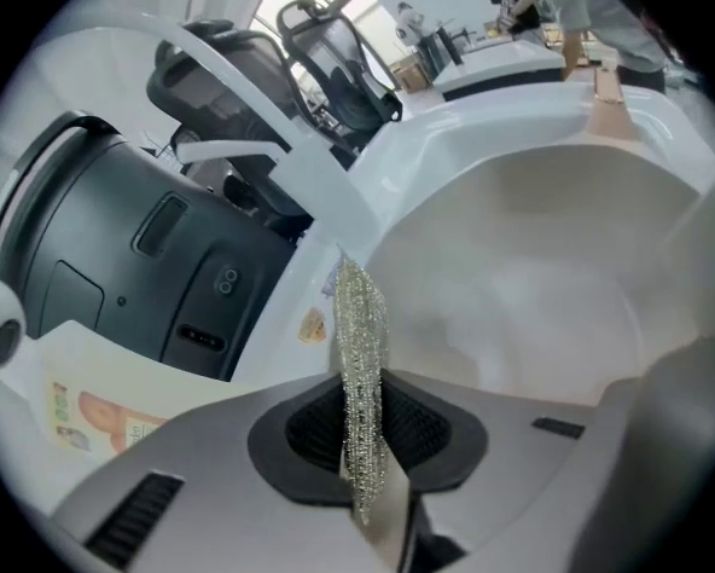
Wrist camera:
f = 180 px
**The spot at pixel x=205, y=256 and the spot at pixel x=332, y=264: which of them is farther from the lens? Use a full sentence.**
Between the spot at pixel x=205, y=256 and the spot at pixel x=332, y=264, the one lying at greater depth is the spot at pixel x=205, y=256.

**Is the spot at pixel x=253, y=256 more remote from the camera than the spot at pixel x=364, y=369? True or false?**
True

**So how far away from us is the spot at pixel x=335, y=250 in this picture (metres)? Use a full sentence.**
Seen from the camera, the spot at pixel x=335, y=250 lies at a depth of 0.21 m.

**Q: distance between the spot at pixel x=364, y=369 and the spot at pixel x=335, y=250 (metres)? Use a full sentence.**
Going straight from the spot at pixel x=364, y=369 to the spot at pixel x=335, y=250 covers 0.15 m.

